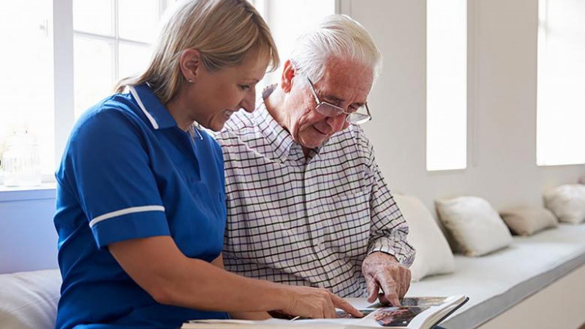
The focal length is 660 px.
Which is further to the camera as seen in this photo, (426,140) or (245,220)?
(426,140)

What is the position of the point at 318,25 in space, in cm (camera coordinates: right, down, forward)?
(7, -39, 187)

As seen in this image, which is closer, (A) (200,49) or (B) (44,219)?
(A) (200,49)

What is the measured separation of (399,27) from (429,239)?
1099mm

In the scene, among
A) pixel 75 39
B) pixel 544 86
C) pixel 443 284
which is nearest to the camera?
pixel 75 39

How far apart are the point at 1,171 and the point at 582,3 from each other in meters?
5.53

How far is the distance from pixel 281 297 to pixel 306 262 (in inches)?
19.4

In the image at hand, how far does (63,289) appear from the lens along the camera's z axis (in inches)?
52.4

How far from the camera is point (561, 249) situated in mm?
3908

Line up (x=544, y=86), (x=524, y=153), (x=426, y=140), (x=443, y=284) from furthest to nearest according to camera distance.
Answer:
(x=544, y=86) > (x=524, y=153) > (x=426, y=140) > (x=443, y=284)

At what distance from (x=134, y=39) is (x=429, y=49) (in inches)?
92.1

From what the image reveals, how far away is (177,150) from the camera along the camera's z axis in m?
1.38

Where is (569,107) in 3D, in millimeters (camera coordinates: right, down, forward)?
(2564, -530, 6117)

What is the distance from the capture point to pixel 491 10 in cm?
442

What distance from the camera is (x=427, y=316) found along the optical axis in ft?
4.66

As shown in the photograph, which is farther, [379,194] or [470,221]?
[470,221]

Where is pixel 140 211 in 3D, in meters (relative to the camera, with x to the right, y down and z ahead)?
(-0.27, 0.08, 1.17)

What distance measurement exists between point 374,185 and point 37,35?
1.16 metres

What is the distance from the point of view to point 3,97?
2072 millimetres

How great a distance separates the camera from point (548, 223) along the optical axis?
186 inches

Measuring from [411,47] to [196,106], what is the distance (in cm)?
237

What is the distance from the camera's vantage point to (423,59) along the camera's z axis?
363cm

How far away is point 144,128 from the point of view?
127 cm
